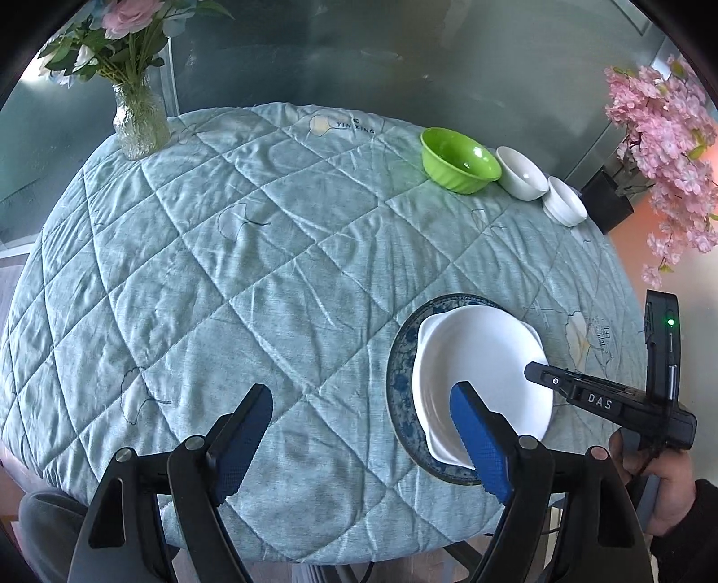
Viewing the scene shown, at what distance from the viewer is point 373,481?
19.1cm

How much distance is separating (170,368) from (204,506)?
0.19 metres

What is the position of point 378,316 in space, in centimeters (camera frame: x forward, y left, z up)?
(25.3, -1.8, -0.5)

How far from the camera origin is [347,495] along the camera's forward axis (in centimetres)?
18.2

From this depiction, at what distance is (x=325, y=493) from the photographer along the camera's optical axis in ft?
0.59

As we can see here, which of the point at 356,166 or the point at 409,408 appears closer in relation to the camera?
the point at 409,408

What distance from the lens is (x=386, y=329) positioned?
249 mm

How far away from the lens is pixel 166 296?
0.706ft

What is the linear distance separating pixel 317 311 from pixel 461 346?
13.6 cm

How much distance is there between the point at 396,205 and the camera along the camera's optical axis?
318mm

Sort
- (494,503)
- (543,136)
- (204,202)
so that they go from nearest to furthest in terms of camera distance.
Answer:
1. (494,503)
2. (204,202)
3. (543,136)

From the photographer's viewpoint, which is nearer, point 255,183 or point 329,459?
point 329,459

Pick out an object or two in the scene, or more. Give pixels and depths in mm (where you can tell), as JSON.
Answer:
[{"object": "green bowl", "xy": [460, 159], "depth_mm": 364}, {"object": "blue patterned plate", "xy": [400, 381], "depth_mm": 220}, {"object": "dark pot", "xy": [606, 204]}, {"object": "quilted teal cloth", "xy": [251, 269], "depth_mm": 246}]

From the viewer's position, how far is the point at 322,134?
350 millimetres

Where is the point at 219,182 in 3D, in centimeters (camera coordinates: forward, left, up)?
(28.3, 17.2, 15.8)

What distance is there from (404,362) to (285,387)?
0.330 feet

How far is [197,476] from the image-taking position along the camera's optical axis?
5.6 cm

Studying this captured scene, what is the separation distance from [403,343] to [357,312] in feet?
0.16
